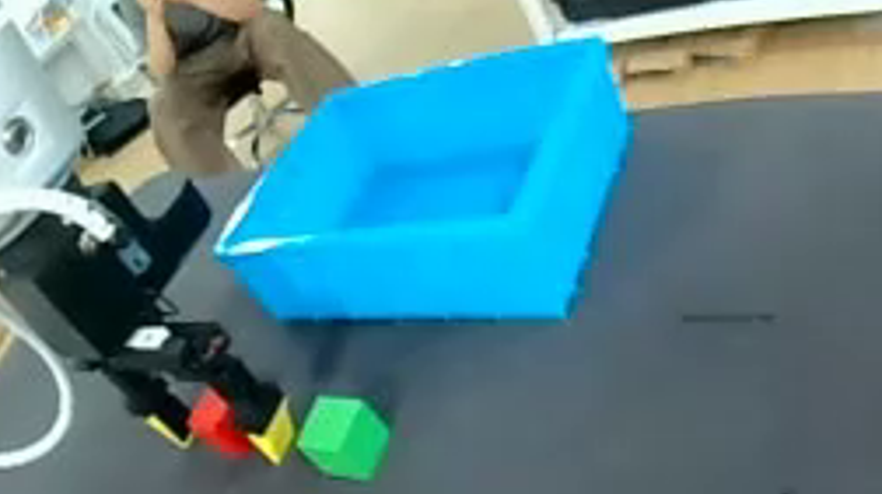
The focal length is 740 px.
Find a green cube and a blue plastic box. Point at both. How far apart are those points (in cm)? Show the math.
Green cube: at (348, 439), depth: about 35.3 cm
Blue plastic box: at (439, 194), depth: about 50.4 cm
Gap in the image plane: about 14.9 cm
Depth gap = 50.4 - 35.3 = 15.1 cm
Distance = sqrt(gap in the image plane^2 + depth gap^2) = sqrt(14.9^2 + 15.1^2) = 21.2 cm
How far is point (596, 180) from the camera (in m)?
0.41
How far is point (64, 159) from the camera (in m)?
0.27
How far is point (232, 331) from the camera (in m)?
0.51
